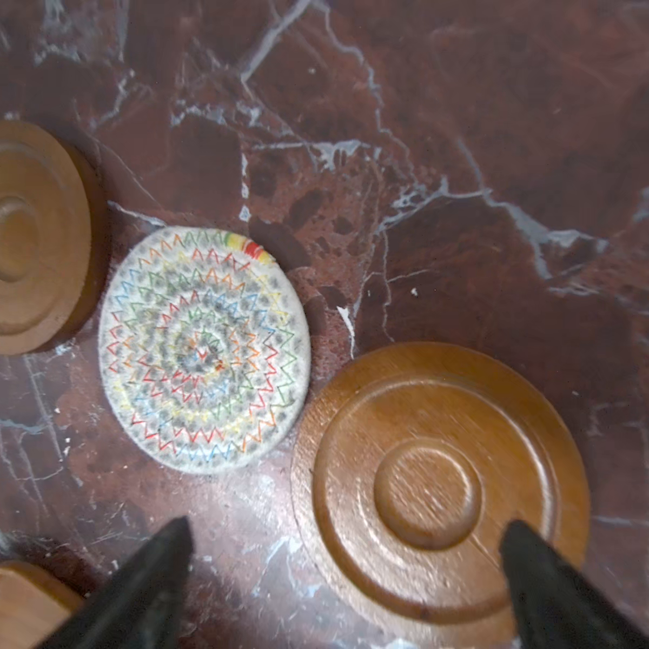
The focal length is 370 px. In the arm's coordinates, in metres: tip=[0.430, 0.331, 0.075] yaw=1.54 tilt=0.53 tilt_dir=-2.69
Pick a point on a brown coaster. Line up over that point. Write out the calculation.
Brown coaster: at (436, 451)
Where the gripper would land: (371, 461)
Error right in the picture ≈ 0.025 m
Error up in the picture ≈ 0.005 m
Picture right, in the arm's axes = (cos(yaw), sin(yaw)) = (cos(1.54), sin(1.54)) = (0.031, 1.000)
Picture up, in the arm's axes = (-sin(yaw), cos(yaw)) = (-1.000, 0.031)
Move = error right * picture right + error up * picture up = 0.025 * (0.031, 1.000) + 0.005 * (-1.000, 0.031) = (-0.004, 0.025) m
Goal = tip + move = (0.430, 0.331) + (-0.004, 0.025) = (0.426, 0.356) m
Length of the move = sqrt((-0.004)^2 + 0.025^2) = 0.025 m
Lined up to begin with (within 0.02 m)? 0.025 >= 0.02, so no
